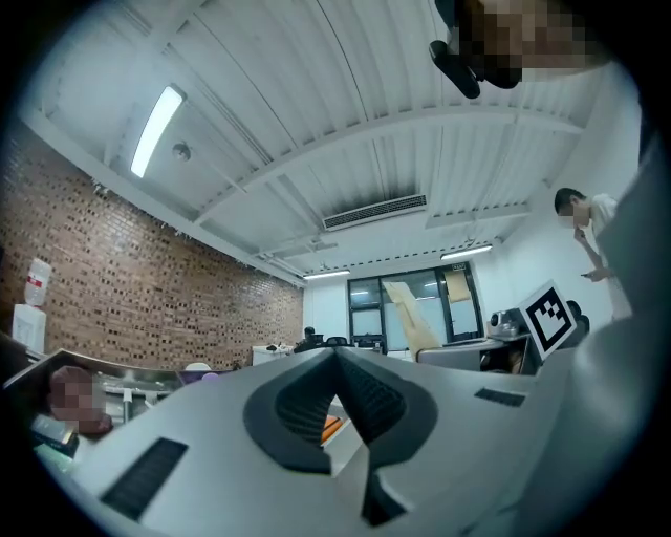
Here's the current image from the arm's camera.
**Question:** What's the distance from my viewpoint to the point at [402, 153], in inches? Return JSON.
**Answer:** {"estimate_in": 67.8}

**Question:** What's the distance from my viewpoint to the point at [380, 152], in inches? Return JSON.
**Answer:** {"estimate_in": 67.8}

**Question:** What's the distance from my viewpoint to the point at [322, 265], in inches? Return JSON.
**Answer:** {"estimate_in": 194.2}

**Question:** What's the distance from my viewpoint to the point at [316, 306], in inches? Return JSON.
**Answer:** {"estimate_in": 208.6}

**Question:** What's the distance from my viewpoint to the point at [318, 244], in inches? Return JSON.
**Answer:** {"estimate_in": 143.9}

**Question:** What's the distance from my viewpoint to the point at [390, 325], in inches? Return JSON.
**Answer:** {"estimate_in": 186.2}

